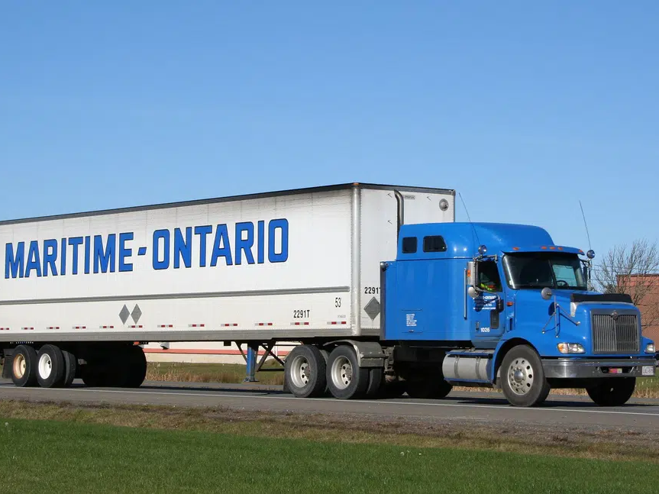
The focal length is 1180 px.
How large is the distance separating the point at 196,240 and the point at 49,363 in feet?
21.7

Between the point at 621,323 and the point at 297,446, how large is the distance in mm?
9546

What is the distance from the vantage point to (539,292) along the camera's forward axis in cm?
2161

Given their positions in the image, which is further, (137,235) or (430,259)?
(137,235)

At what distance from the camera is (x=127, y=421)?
18.4 m

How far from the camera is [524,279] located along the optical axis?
2199 cm

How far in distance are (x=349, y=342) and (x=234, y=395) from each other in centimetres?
364

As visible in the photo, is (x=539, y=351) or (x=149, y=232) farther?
(x=149, y=232)

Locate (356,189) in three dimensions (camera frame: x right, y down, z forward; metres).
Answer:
(0.55, -1.17, 24.11)

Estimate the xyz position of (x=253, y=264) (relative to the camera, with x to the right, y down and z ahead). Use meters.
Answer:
(-1.71, 0.39, 26.28)

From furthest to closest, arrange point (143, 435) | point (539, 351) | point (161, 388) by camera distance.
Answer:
point (161, 388), point (539, 351), point (143, 435)

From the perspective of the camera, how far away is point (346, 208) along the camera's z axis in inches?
955

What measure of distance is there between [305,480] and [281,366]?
55.0 ft

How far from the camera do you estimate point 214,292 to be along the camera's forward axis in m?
27.1

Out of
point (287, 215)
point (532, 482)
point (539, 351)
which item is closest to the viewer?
point (532, 482)

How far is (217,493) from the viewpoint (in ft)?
33.1

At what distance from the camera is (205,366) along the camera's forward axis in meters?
58.9

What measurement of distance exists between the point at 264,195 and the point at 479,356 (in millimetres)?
6666

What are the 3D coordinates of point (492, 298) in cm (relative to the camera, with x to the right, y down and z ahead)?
(307, 96, 2207)

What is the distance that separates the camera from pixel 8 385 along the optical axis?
111 feet

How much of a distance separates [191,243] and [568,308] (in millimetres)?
10268

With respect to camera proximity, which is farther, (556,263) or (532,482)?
(556,263)

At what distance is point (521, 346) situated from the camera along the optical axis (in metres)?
21.4
